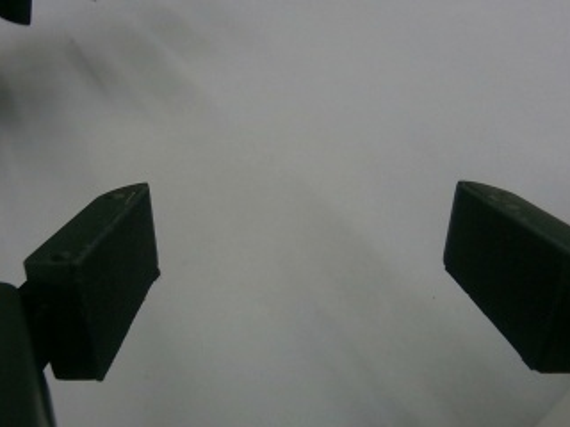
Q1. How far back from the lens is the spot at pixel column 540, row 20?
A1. 278 mm.

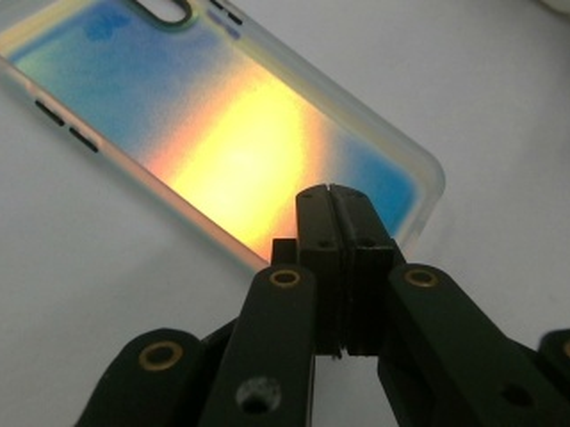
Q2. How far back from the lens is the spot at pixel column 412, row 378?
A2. 66 mm.

